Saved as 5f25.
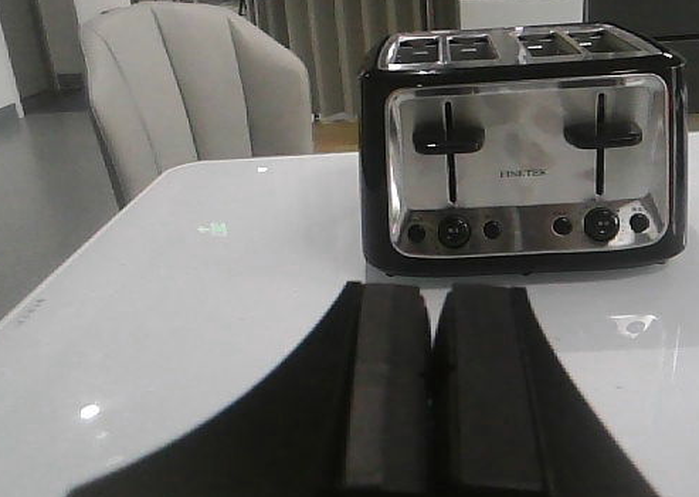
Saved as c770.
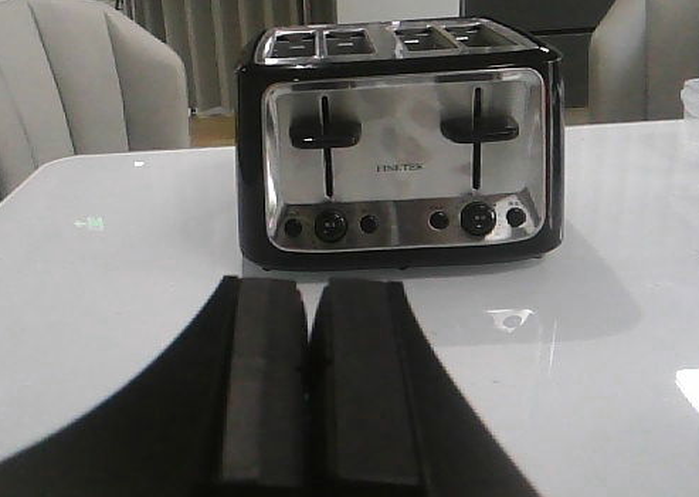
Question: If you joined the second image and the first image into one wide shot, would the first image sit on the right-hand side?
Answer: No.

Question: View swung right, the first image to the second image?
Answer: Yes.

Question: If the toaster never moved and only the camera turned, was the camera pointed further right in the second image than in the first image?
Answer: Yes.

